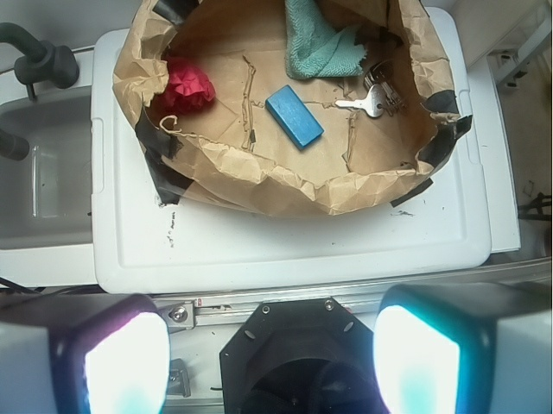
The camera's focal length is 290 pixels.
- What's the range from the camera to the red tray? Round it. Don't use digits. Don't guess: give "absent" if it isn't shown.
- absent
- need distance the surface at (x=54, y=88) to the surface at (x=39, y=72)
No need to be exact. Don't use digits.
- Thirty-five millimetres
